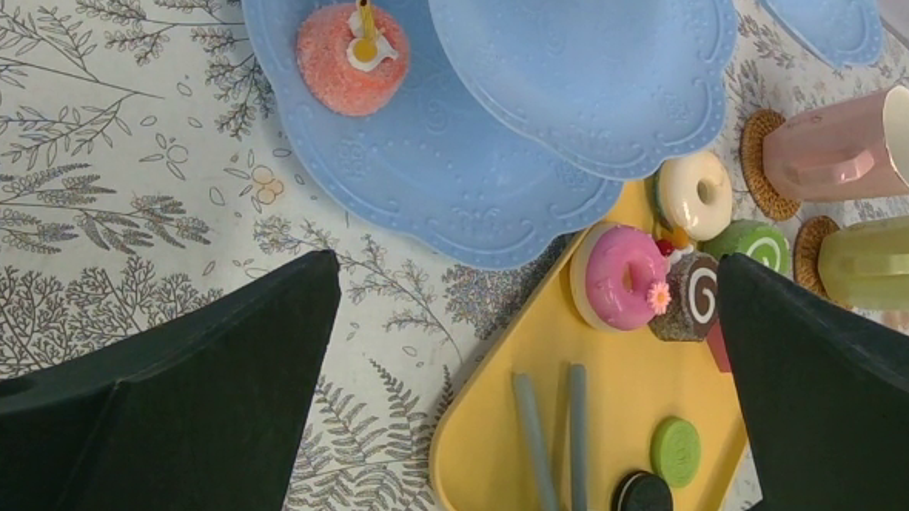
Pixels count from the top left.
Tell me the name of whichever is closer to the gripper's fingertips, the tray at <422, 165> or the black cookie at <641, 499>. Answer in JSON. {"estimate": "tray"}
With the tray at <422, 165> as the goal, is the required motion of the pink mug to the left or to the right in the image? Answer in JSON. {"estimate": "left"}
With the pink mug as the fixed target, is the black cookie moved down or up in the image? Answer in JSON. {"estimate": "up"}
